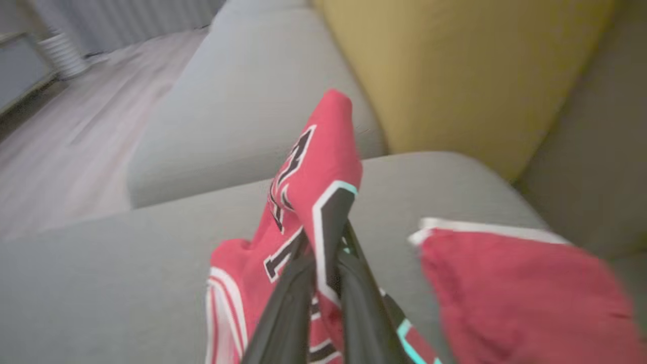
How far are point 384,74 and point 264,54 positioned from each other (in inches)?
17.84

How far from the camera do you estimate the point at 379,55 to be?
0.501 m

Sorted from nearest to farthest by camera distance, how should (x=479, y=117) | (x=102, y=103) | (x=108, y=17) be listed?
(x=479, y=117)
(x=102, y=103)
(x=108, y=17)

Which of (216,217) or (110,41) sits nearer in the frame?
(216,217)

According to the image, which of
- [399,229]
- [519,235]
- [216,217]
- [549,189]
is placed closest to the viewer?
[519,235]

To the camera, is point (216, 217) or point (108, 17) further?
point (108, 17)

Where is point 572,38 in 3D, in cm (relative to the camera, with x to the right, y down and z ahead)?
(37.0, -24.4, 34.6)

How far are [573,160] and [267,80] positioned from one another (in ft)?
2.254

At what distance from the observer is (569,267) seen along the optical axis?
19.7 centimetres

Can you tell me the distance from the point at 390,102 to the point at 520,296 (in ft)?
1.355

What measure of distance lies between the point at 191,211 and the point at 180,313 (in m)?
0.152

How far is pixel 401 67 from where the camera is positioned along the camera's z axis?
0.422 m

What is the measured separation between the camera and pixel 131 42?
9.499ft

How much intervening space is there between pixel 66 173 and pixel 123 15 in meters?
2.694

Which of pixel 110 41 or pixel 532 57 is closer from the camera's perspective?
pixel 532 57

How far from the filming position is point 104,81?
2.093 meters

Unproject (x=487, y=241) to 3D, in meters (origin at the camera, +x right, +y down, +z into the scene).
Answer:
(0.142, 0.035, 0.215)

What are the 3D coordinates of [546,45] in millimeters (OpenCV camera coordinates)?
(329, -231, 350)

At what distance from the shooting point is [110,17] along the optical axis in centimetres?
269.1

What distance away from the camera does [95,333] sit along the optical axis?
0.238 m

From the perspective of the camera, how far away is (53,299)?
10.75 inches

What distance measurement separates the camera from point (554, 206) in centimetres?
52.3

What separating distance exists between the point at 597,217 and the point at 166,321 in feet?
2.309
